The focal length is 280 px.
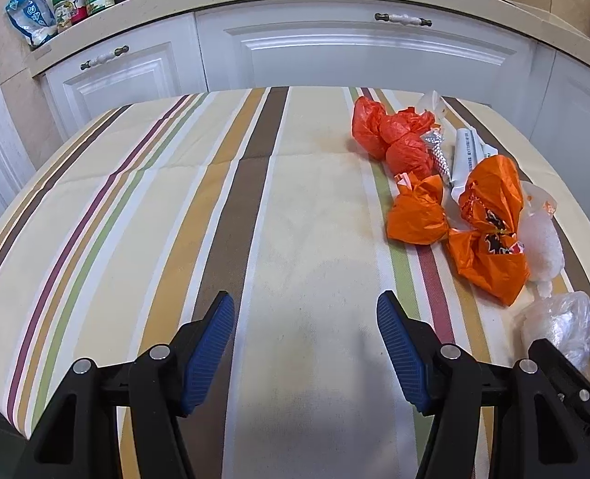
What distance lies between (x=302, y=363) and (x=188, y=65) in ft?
1.815

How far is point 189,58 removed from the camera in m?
0.441

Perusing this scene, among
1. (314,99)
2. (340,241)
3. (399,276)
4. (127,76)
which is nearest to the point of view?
(399,276)

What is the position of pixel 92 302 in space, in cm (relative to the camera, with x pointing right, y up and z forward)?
(-15.6, -5.0, 17.4)

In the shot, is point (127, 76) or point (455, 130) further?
point (127, 76)

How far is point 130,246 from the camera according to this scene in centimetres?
20.9

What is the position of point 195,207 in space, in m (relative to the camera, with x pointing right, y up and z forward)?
(-0.086, 0.027, 0.233)

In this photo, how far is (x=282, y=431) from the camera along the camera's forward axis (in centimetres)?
12.1

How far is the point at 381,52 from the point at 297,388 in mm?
588

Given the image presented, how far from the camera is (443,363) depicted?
0.070 meters

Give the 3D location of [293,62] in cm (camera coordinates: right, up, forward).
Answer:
(-0.6, 34.7, 47.9)

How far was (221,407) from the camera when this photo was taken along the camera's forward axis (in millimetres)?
130

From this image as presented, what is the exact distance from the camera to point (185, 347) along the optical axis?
8.1 centimetres

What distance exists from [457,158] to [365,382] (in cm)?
22.2

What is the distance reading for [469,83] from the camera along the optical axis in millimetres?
507

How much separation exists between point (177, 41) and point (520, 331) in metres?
0.636

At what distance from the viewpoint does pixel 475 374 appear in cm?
6.2

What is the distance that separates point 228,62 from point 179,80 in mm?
107

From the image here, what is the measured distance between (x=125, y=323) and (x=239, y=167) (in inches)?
6.95

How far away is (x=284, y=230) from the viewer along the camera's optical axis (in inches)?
8.26

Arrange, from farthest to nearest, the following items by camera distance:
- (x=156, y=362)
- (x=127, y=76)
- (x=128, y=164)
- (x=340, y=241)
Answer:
(x=127, y=76), (x=128, y=164), (x=340, y=241), (x=156, y=362)

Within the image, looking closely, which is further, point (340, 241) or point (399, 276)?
point (340, 241)

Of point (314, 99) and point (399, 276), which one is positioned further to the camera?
point (314, 99)
